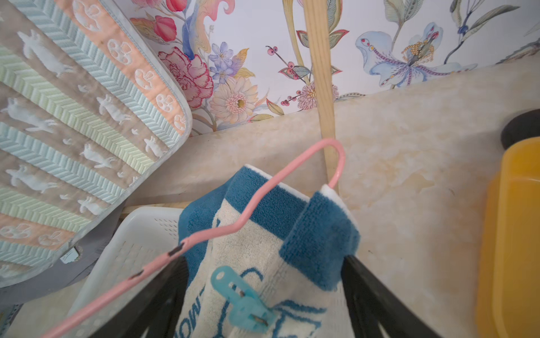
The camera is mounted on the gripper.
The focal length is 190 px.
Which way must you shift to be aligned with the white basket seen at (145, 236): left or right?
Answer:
Left.
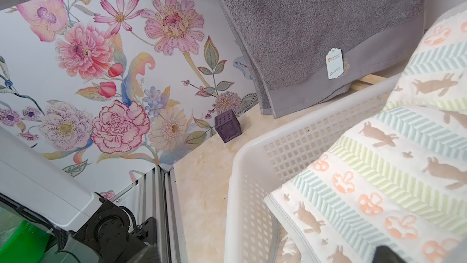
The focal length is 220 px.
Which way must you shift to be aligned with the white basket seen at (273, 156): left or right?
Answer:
Right.
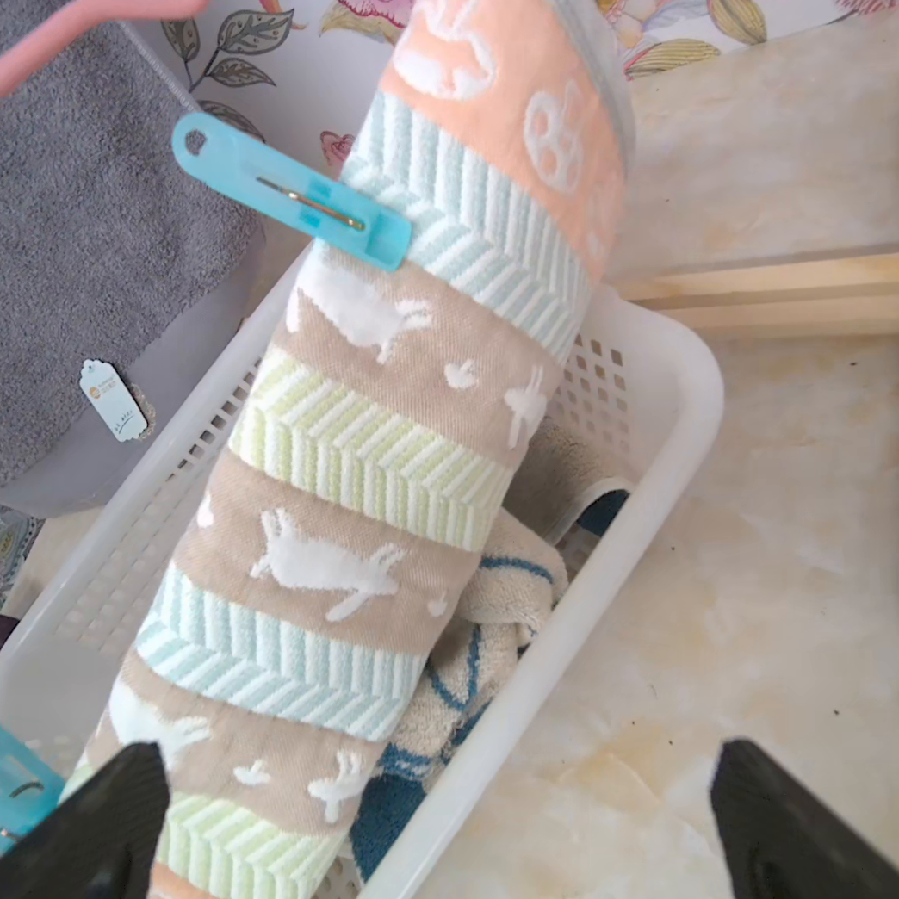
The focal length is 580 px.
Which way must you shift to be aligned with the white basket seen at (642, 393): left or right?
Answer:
Right.
